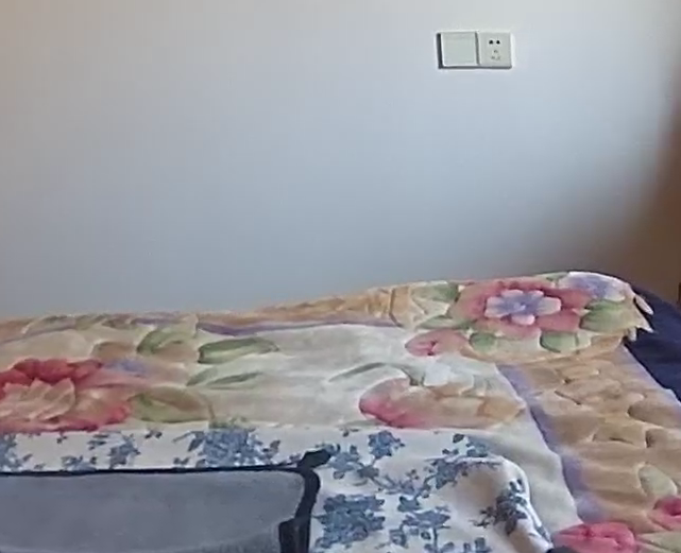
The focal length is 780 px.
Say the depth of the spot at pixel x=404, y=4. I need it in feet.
5.8
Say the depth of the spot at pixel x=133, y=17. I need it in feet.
5.8
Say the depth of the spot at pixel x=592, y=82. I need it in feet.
5.9
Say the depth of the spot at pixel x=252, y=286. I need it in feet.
6.2
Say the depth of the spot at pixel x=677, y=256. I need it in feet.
6.2
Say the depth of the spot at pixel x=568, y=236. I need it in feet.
6.1
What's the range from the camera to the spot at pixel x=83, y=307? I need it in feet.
6.2
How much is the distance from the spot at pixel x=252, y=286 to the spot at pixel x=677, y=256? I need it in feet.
3.5
